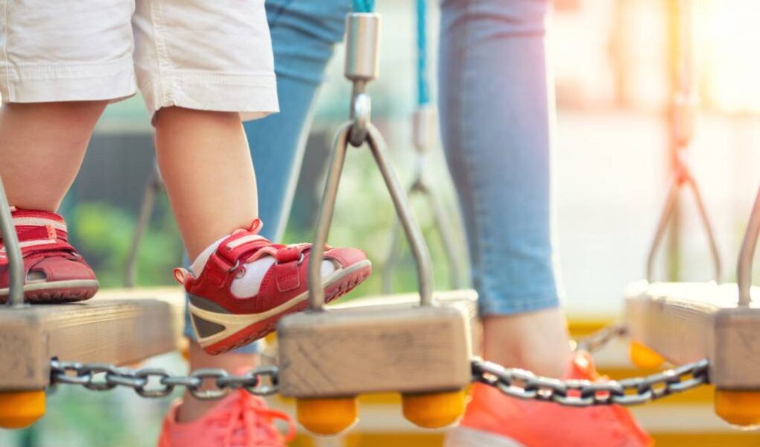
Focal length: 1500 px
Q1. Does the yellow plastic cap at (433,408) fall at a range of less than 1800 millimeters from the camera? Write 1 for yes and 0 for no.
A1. 1

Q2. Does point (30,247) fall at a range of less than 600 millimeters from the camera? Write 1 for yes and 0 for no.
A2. 0

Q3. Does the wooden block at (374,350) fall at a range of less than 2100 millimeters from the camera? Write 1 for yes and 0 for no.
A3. 1

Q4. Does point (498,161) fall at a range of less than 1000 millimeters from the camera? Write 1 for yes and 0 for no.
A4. 0

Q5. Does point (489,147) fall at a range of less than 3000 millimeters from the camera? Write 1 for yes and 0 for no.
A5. 1

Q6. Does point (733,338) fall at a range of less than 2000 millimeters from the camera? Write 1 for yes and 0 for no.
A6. 1

